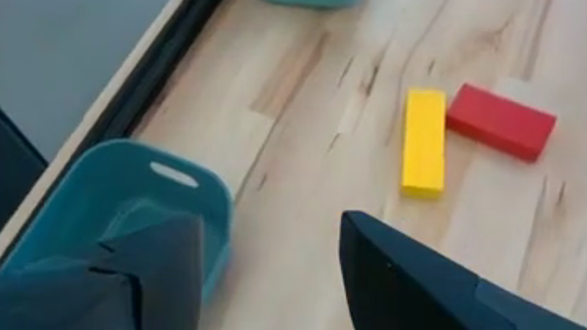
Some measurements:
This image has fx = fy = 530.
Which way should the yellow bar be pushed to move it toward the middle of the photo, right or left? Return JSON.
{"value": "left"}

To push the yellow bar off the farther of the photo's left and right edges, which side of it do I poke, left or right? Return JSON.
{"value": "right"}

